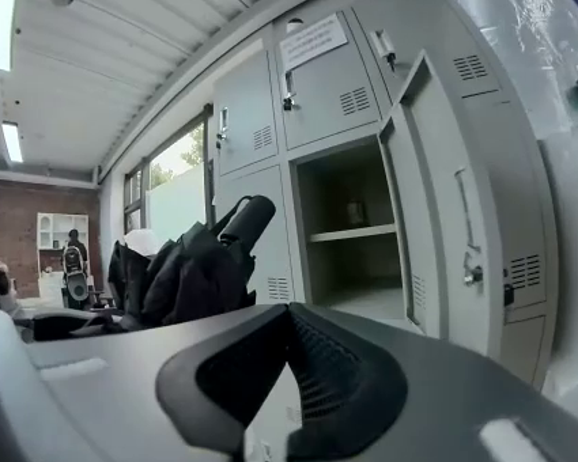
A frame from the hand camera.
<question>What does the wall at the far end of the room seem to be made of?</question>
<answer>It seems to be made of brick.</answer>
<question>What distance separates the point at 308,238 from the camera? Roughly is fine.</question>
<answer>55 cm</answer>
<question>Of the umbrella @ 191,260 and the point at 348,158, which one is farther from the camera?</question>
<answer>the point at 348,158</answer>
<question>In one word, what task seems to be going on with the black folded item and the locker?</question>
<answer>Storing</answer>
<question>Find the distance between the umbrella @ 191,260 and the point at 143,309. Roughly is fine.</question>
<answer>4 cm</answer>
<question>how far away is the point at 395,175 from the camera in this shot
Roughly is fine.</question>
<answer>39 cm</answer>
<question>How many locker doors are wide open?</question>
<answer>One locker door is wide open.</answer>
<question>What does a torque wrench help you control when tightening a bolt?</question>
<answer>How tightly it is turned</answer>
